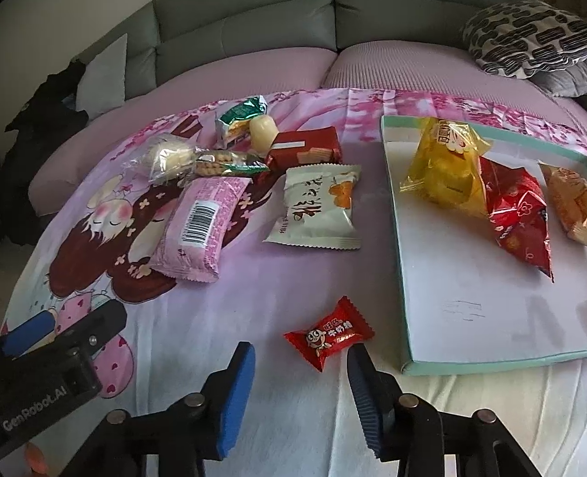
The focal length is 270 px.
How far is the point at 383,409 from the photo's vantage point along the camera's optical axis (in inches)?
2.63

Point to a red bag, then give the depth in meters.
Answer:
(518, 214), 0.128 meters

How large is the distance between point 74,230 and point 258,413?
13.56 inches

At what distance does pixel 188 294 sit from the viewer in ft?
0.611

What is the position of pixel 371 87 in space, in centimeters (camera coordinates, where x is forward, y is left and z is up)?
(42.3, -13.7, 27.9)

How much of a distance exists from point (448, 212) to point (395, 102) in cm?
22.1

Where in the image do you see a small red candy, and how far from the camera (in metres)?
(329, 333), 0.133 metres

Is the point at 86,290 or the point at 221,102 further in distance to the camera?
the point at 221,102

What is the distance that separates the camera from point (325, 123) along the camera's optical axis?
30.6cm

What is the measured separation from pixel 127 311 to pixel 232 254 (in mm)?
102

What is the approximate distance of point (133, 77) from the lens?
0.944m

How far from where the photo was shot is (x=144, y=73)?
3.110 feet

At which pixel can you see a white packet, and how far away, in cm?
(316, 205), 19.1 cm

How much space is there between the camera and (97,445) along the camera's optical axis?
0.145 feet

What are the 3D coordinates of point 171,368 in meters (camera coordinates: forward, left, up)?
(0.150, 0.082, -0.082)

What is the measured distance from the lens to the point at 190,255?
0.595 feet

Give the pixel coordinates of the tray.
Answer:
[403,249]

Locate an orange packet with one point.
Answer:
(575, 201)

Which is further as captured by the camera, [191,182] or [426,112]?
[426,112]

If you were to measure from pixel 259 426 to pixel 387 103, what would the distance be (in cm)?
38.5

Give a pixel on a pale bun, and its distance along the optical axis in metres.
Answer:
[166, 157], 0.269 metres

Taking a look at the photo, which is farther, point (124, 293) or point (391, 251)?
point (124, 293)

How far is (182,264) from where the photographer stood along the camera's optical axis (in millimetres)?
186
